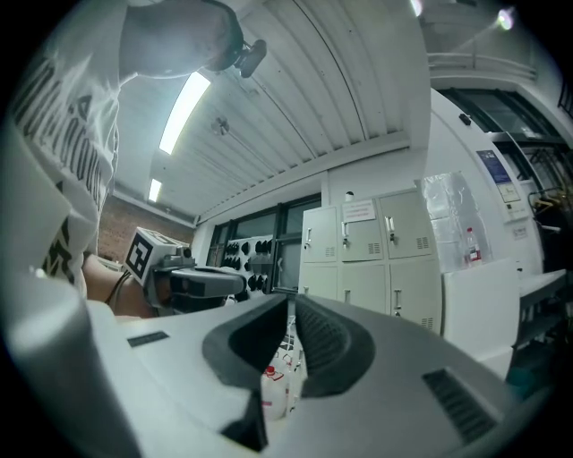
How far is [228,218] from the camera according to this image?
135.04 inches

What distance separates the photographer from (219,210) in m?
3.32

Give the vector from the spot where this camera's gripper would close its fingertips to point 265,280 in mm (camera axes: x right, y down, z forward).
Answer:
(-426, 814, 2033)

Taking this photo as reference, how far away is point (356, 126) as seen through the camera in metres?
1.27

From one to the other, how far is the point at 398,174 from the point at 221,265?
12.212 ft

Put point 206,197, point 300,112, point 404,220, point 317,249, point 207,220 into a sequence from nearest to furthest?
1. point 404,220
2. point 317,249
3. point 300,112
4. point 206,197
5. point 207,220

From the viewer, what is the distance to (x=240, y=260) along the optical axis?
8.910ft

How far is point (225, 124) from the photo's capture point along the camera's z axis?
1073mm

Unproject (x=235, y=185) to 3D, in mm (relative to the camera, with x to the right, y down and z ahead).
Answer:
(-1117, -856, 2542)

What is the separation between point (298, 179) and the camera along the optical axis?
1947 millimetres

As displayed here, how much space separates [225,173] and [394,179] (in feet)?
8.41

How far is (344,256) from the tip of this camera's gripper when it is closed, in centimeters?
80.8

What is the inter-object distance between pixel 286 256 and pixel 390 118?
2.27m

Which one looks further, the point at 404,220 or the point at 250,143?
the point at 250,143

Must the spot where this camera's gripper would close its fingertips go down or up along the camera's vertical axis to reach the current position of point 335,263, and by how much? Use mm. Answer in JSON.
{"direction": "down", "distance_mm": 181}

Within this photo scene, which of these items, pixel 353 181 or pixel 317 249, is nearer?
pixel 317 249

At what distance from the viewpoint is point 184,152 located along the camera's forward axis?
5.610 ft

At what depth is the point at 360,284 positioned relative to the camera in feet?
2.34

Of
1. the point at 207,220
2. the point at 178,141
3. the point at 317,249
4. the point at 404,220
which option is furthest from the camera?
the point at 207,220

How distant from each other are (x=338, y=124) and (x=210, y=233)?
419.6 cm

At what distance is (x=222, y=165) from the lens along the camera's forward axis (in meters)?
2.02

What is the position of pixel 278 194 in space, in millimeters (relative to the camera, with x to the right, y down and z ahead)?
(-214, -568, 2241)

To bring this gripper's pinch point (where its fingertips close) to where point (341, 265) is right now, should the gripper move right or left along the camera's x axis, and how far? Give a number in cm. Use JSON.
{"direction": "right", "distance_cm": 32.8}

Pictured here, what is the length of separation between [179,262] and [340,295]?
829 mm

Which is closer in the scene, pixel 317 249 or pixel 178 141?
pixel 317 249

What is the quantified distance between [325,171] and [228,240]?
2.79m

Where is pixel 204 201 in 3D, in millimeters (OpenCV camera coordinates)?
(-2334, -711, 3240)
